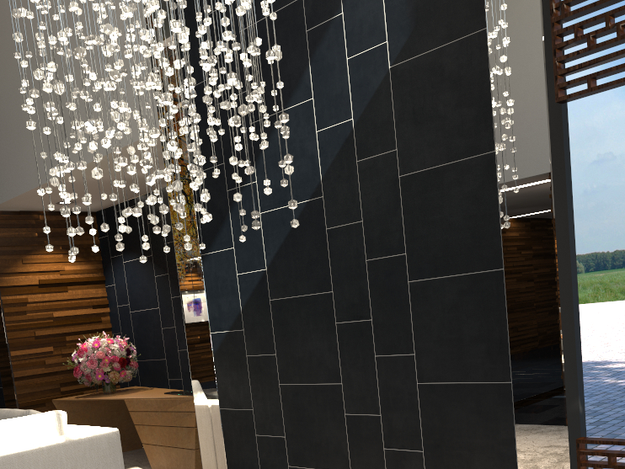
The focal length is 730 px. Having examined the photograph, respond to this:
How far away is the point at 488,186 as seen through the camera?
12.2 ft

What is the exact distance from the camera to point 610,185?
10.9 ft

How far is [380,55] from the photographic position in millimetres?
4192

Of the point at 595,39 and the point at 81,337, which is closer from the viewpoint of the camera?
the point at 595,39

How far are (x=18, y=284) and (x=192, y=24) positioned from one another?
3.93 m

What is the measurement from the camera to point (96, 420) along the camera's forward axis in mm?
7770

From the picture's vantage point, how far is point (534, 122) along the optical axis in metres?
3.58

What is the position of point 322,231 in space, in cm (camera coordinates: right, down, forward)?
(6, -1, 447)

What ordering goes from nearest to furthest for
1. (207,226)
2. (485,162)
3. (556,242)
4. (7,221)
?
(556,242) → (485,162) → (207,226) → (7,221)

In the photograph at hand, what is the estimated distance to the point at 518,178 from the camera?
362 centimetres

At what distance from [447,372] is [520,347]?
0.44 metres

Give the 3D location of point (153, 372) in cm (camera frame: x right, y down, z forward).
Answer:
(-178, 151, 795)

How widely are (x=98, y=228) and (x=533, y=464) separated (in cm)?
639

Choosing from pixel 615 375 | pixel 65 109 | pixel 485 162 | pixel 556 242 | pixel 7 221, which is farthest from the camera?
pixel 7 221

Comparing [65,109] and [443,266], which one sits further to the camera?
[65,109]

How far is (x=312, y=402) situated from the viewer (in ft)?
14.8

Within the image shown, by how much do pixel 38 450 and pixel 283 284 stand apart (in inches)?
79.4

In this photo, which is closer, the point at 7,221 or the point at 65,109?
the point at 65,109

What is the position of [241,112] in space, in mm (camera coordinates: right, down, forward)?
(-308, -505, 3297)

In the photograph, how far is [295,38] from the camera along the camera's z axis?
462cm

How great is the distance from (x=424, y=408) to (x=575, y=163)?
144 cm

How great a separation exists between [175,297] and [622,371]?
17.1 feet

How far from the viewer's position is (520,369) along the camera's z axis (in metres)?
3.57
